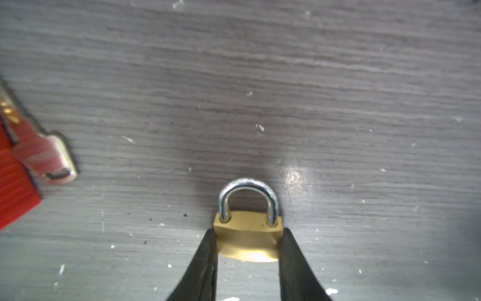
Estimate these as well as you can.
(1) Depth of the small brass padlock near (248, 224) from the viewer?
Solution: approx. 0.088 meters
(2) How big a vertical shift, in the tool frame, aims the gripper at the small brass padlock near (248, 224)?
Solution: up: 0.013 meters
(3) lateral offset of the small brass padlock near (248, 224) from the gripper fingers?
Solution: right: 0.002 meters
